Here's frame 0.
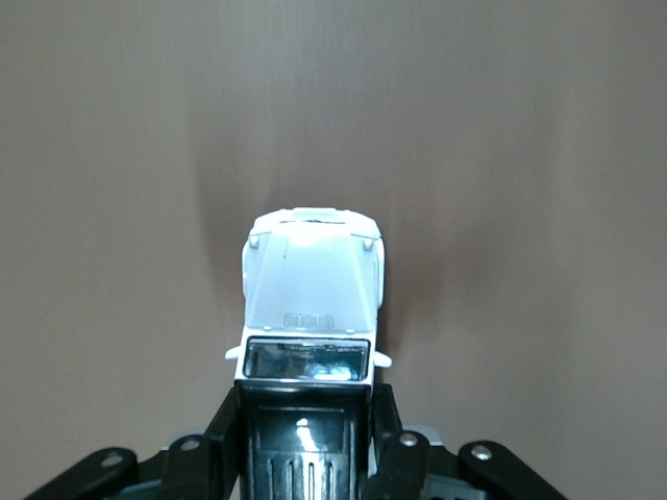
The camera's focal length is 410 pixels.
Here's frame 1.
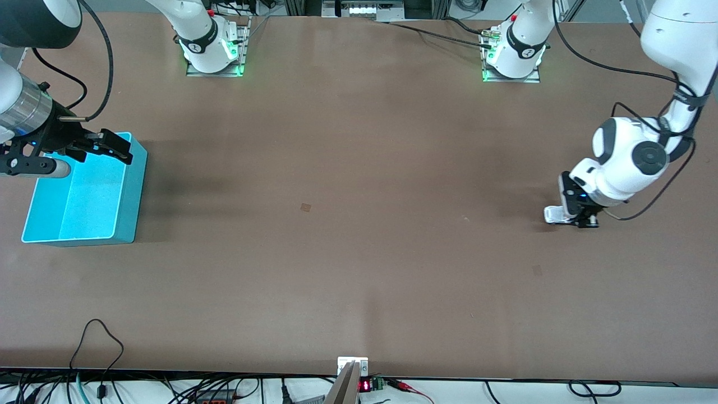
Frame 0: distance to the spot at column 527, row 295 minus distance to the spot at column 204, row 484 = 75 millimeters
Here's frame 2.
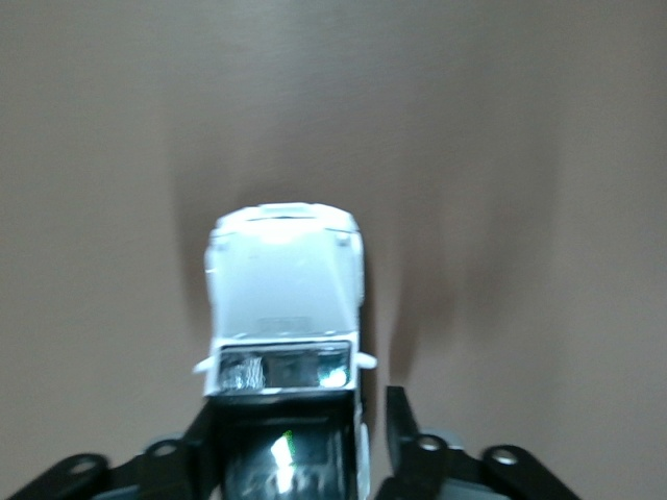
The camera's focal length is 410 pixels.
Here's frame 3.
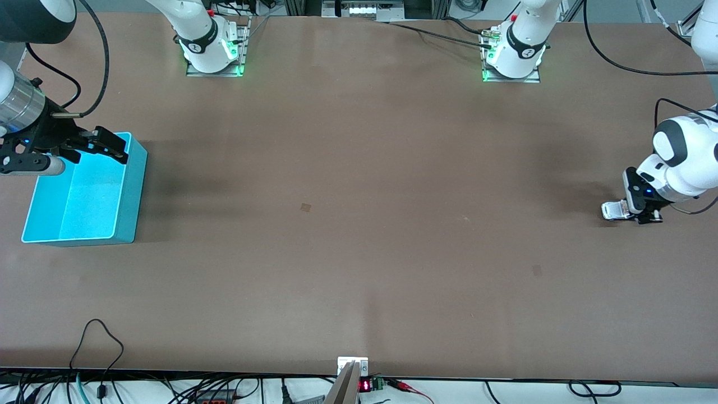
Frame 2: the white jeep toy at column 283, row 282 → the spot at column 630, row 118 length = 137 millimeters
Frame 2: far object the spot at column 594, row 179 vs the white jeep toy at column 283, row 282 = the spot at column 594, row 179
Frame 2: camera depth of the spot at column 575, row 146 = 147 millimeters
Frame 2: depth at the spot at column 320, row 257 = 123 millimeters
